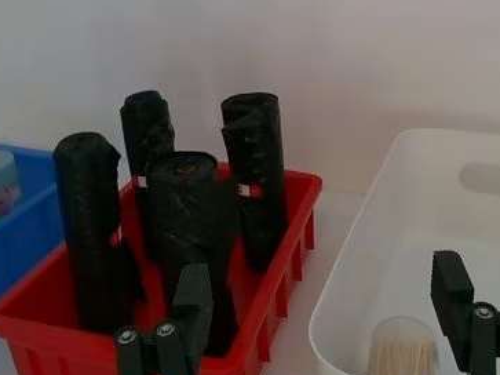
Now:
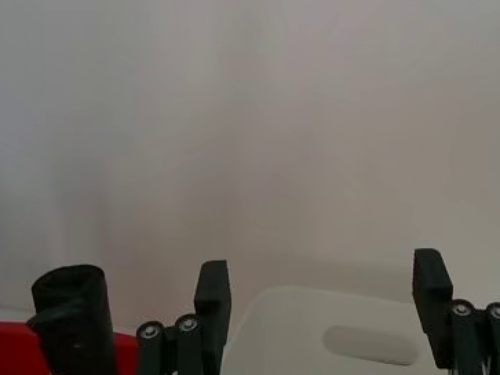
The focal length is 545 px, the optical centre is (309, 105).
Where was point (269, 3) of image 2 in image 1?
out of view
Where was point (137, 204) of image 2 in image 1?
[283, 66]
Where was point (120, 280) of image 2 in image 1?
hidden
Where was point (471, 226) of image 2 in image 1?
out of view
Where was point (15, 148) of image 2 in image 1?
[178, 18]
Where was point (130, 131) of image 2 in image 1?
out of view
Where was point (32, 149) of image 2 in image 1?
[192, 18]
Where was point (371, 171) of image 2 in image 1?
out of view
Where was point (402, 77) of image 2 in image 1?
out of view
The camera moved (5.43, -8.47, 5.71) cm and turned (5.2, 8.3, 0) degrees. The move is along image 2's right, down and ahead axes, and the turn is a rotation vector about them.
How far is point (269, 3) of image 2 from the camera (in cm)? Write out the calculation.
Match in image 1: out of view, so can't triangulate
Depth by eye: about 43.9 cm
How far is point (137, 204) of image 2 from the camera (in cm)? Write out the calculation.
Match in image 1: (283, 66)
Lens distortion: small
Without the rotation = (283, 66) rotated by (-5.2, -8.3, 0) degrees = (203, 115)
Parallax in y = 115 - 204 = -89 px
Pixels from centre = 115 - 105 = 10 px
Depth = (focal length * move down - pixels from centre * move ahead) / parallax = (545 * (-8.47) - 10 * 5.71) / (-89) = (-4616.15 - 57.1) / (-89) = -4673.25 / (-89) = 52.5 cm
